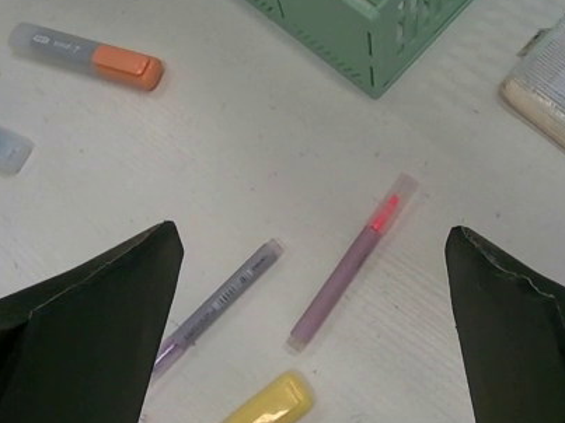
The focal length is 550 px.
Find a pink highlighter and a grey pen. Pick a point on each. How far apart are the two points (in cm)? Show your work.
Pink highlighter: at (373, 231), depth ≈ 32.9 cm
Grey pen: at (268, 254), depth ≈ 33.0 cm
Offset in the image plane ≈ 6.4 cm
Depth offset = 33.0 − 32.9 = 0.1 cm
Distance = √(offset in the image plane² + depth offset²) = √(6.4² + 0.1²) = 6.4 cm
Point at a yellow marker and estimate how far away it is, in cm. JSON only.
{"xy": [261, 420], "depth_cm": 28.8}
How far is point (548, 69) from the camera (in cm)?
34.9
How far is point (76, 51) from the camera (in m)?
0.379
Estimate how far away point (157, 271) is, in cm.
13.4
